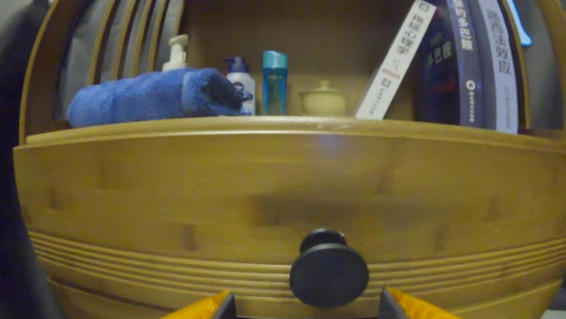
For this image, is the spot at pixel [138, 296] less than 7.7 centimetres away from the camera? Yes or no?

No.

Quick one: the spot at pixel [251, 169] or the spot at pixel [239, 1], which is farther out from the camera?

The spot at pixel [239, 1].

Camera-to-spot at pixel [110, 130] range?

16.3 centimetres.

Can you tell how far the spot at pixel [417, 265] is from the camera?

15.3 centimetres.

